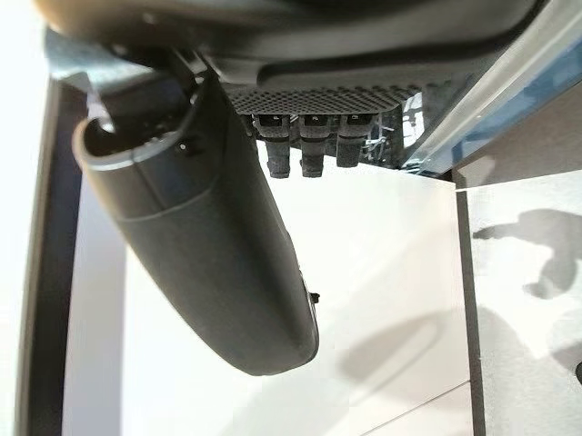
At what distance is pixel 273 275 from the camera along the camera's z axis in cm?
7.0

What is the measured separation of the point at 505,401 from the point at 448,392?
0.180 meters

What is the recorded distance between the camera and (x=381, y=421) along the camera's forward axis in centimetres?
43.5

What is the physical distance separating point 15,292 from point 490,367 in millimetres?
850

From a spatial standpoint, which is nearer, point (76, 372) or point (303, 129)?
point (303, 129)

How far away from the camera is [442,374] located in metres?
0.554

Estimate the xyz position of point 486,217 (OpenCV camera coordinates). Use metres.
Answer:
(0.479, -0.025, 0.672)

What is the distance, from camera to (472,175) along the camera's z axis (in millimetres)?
697

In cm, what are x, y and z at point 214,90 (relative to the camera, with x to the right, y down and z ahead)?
(-1.5, -2.7, 5.3)

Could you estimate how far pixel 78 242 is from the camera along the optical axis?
0.805 feet

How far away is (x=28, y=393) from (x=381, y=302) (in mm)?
454

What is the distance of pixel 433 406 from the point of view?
0.519 meters

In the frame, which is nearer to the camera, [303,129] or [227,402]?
[303,129]

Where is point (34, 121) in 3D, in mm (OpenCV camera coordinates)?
(-217, -91, 232)

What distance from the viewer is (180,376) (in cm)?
27.9

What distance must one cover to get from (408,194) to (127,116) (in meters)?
0.623

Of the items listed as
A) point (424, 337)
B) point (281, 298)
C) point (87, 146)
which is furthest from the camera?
point (424, 337)

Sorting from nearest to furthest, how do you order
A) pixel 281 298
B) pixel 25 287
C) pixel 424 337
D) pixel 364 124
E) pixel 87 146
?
pixel 87 146 → pixel 281 298 → pixel 364 124 → pixel 25 287 → pixel 424 337

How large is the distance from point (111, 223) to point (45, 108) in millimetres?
112

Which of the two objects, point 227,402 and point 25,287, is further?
point 227,402

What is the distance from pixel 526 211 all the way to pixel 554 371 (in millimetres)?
339

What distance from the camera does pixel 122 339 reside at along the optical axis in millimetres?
256

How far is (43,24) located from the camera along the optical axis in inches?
9.71
